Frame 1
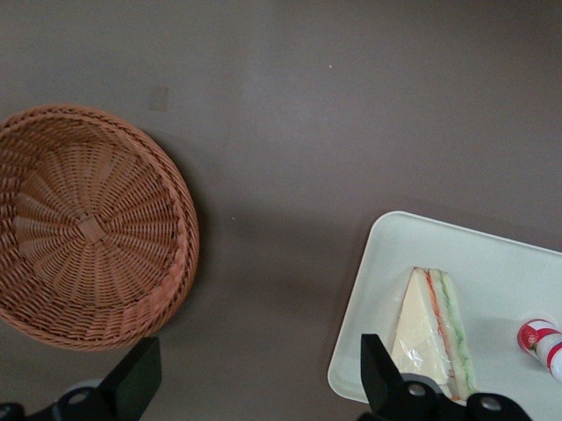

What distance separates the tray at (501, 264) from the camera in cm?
43.3 centimetres
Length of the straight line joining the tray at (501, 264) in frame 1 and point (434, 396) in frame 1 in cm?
40.9 centimetres
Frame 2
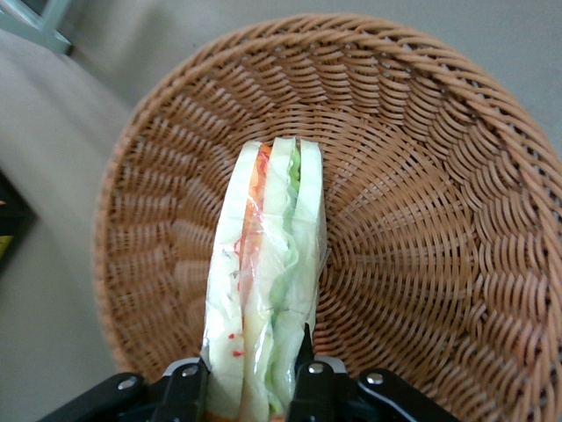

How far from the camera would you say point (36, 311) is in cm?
34.9 centimetres
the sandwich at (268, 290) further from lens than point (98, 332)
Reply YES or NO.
NO
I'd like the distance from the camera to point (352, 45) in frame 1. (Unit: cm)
40.6 centimetres
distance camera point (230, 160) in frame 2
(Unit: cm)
25.3 centimetres
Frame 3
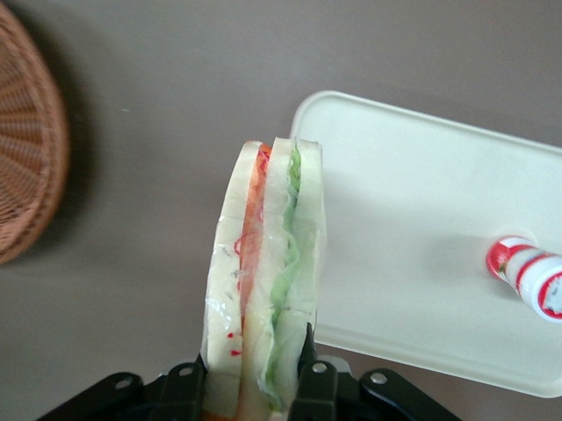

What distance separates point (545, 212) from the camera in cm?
34.2 centimetres
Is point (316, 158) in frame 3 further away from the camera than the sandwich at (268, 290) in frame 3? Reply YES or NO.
YES
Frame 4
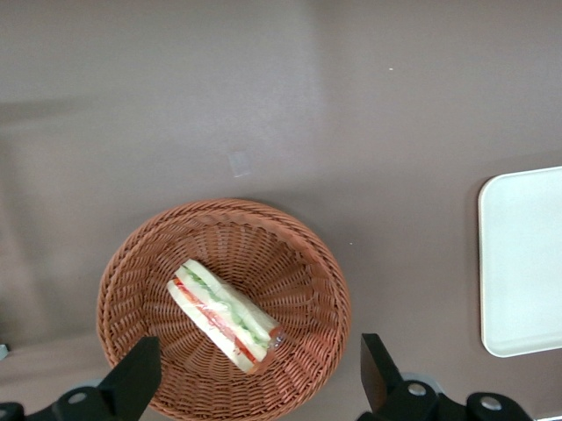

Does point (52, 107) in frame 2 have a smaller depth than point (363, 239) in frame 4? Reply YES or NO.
YES
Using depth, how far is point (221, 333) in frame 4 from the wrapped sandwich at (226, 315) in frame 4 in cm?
1.9 centimetres
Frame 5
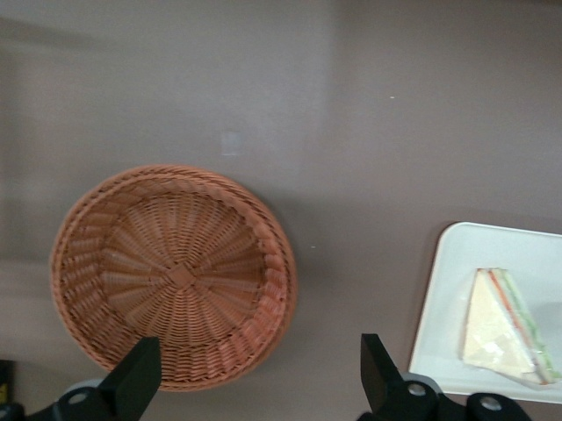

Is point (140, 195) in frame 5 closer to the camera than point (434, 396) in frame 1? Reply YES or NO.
NO
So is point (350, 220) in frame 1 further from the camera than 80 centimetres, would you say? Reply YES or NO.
NO
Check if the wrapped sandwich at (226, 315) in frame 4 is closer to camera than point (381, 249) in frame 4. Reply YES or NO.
YES
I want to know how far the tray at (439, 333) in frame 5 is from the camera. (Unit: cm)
50.5 centimetres
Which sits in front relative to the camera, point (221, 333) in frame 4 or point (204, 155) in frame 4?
point (221, 333) in frame 4
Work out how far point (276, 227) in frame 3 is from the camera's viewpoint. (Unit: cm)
15.9 centimetres
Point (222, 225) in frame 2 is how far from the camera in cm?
15.9 centimetres
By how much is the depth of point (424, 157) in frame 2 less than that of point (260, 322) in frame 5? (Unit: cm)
23.8 centimetres
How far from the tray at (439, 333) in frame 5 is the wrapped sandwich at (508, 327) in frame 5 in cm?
9.7 centimetres
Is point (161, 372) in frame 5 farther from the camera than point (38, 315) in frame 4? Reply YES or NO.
NO
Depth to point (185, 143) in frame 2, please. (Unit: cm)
25.1 centimetres
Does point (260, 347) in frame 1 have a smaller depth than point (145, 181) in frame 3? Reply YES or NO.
NO
